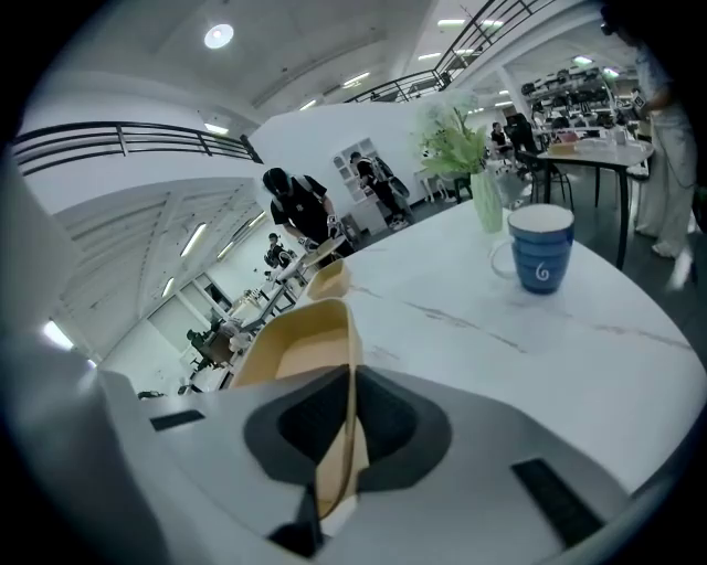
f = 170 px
At what distance from the camera does pixel (x=281, y=291) appear, in meters? Number only. 2.2
Checking: how far is pixel (x=343, y=200) from my camera right now, in meters? Number only. 3.3
Which sits closer to the camera, pixel (x=240, y=166) or pixel (x=457, y=291), in this frame? pixel (x=457, y=291)
How far does pixel (x=388, y=151) lie from the point of view of this shot, in meters? Number only. 2.8
Find the distance between pixel (x=295, y=274) and the camera. (Unit: meters) Number only. 2.9
